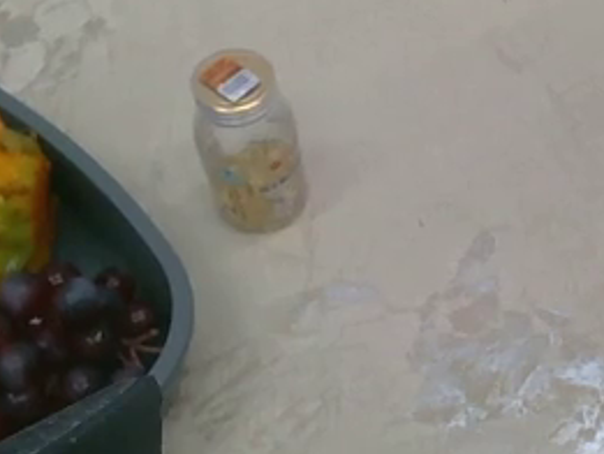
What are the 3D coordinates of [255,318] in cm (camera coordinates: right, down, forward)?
(-2.3, 4.7, 47.5)

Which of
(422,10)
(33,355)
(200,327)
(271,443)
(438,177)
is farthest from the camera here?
(422,10)

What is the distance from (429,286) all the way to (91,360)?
0.557ft

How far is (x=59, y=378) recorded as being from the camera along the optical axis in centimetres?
41.2

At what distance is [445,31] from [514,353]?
9.05 inches

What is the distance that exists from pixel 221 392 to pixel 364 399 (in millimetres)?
70

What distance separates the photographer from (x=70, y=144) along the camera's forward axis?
46.9 centimetres

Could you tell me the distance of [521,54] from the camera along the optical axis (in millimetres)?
558

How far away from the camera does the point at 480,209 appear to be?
1.630 feet

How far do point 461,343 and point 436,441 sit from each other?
0.175 feet

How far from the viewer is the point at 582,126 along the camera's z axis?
0.52m

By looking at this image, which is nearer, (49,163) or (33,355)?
(33,355)

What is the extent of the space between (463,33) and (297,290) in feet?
0.69

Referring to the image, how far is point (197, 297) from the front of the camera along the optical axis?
48.6 cm

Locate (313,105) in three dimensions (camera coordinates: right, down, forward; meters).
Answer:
(0.008, -0.073, 0.551)

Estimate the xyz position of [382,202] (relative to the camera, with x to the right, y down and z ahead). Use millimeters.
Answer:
(46, -14, 507)

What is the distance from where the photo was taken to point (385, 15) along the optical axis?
0.59 m

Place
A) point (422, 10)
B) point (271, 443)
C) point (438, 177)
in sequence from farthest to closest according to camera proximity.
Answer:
point (422, 10), point (438, 177), point (271, 443)

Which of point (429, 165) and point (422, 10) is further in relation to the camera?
point (422, 10)

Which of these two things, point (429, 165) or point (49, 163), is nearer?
point (49, 163)

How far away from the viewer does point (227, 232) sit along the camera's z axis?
508 millimetres

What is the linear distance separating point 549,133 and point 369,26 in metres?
0.14

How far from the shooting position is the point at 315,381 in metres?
0.45
